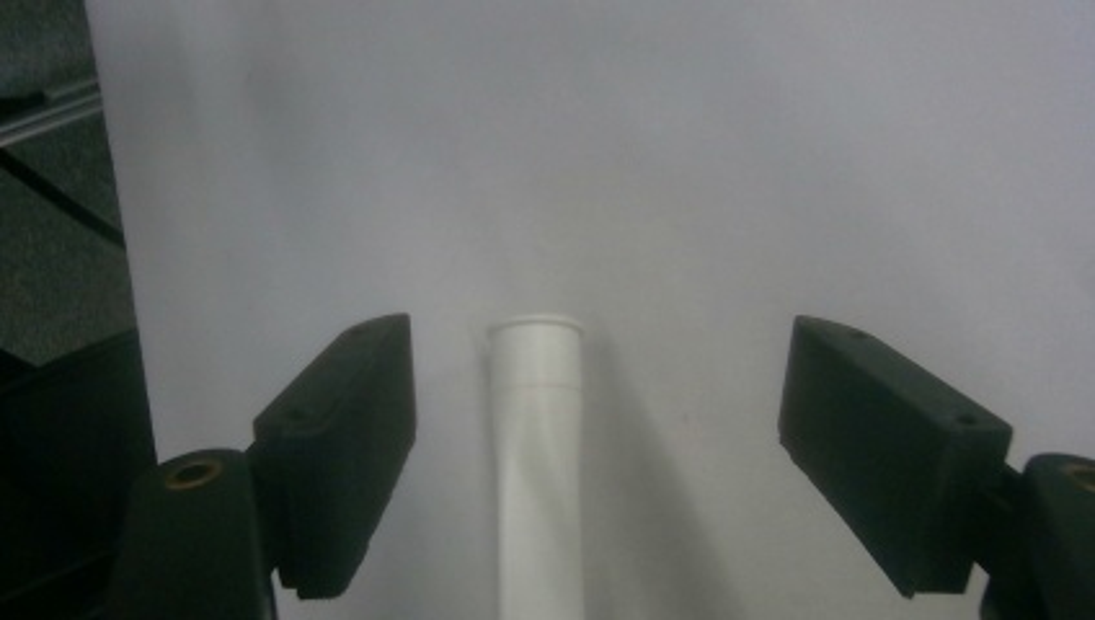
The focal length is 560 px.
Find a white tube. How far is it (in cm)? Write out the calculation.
Location: (541, 450)
Edge pixels: (497, 468), (580, 467)
Apparent size = √((580 − 497)² + (468 − 467)²) = 83 px
True size ≈ 2.0 cm
Depth = focal length × true size ÷ apparent size = 560 × 2.0 ÷ 83 = 13.5 cm
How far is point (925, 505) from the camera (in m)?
0.07
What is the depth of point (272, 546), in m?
0.07
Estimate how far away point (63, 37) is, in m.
1.23
